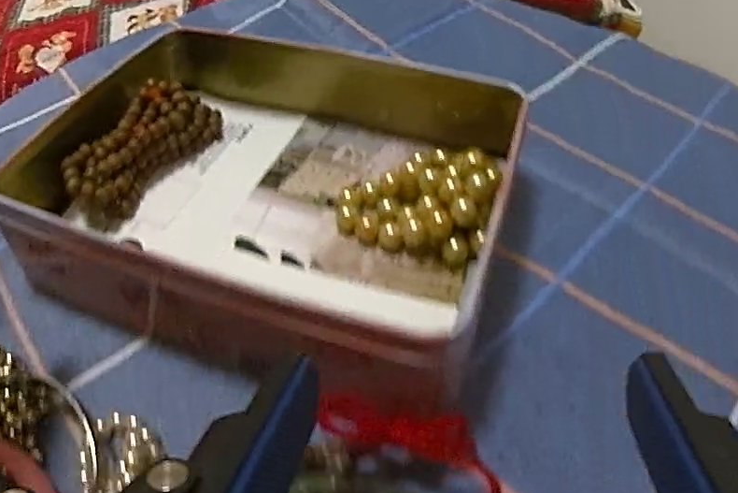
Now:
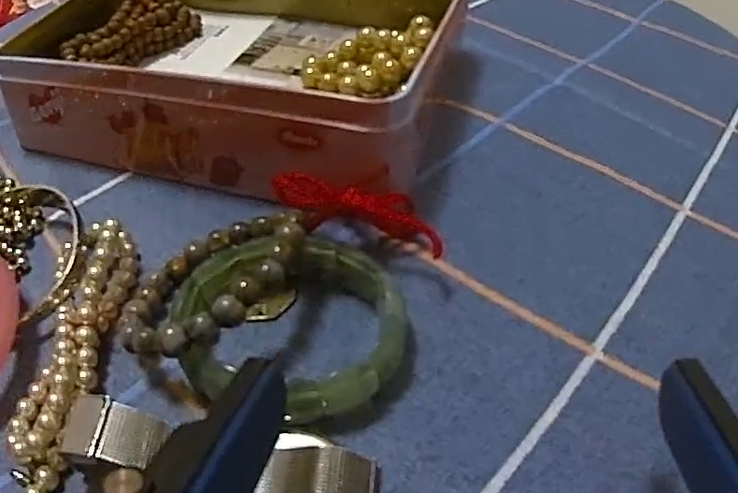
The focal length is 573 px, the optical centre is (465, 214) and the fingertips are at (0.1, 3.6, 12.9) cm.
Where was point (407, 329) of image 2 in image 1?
out of view
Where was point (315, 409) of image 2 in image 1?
out of view
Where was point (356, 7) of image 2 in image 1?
[397, 115]
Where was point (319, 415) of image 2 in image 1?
out of view
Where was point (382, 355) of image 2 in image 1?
out of view
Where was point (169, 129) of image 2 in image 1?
[189, 315]
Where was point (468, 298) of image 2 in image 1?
out of view
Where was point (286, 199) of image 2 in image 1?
[328, 428]
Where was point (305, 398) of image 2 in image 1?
out of view
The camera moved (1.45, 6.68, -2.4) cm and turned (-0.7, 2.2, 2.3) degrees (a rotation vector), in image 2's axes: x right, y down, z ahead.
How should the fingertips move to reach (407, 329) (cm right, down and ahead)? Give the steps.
Same point in image 1: out of view, so can't triangulate
Estimated depth ~ 16.1 cm
Right of the camera = (x - centre x) * depth / focal length = (407 - 465) * 16.1 / 573 = -1.6 cm
Down from the camera = (y - centre y) * depth / focal length = (329 - 214) * 16.1 / 573 = 3.2 cm
From the fingertips = (right, down, depth) - fingertips = (-1.6, 3.2, 16.1) - (0.1, 3.6, 12.9) = (-1.7, -0.4, 3.2) cm
Between the fingers? no
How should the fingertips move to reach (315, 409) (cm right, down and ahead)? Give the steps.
Same point in image 1: out of view, so can't triangulate
Estimated depth ~ 13.8 cm
Right of the camera ~ -3.9 cm
Down from the camera ~ 5.0 cm
From the fingertips = (right, down, depth) - fingertips = (-3.9, 5.0, 13.8) - (0.1, 3.6, 12.9) = (-4.0, 1.4, 0.9) cm
Between the fingers? maybe
